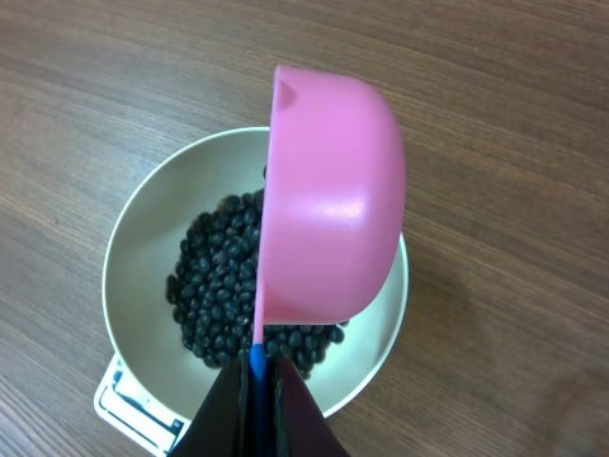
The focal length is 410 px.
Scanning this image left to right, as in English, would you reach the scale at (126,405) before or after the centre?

before

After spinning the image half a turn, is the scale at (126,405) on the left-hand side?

no

